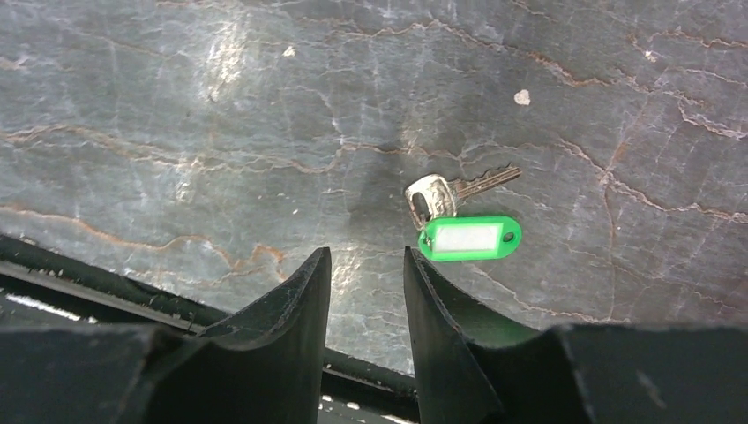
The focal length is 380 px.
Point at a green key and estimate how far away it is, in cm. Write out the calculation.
Position in the image: (468, 238)
Opposite edges: (419, 240), (520, 237)
Size in pixels = sqrt((520 - 419)^2 + (240 - 237)^2) = 101 px
True size: about 4.9 cm
Distance = focal length * true size / size in pixels = 380 * 4.9 / 101 = 18.4 cm
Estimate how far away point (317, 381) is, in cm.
11.5
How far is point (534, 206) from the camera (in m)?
0.18
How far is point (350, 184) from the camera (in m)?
0.17
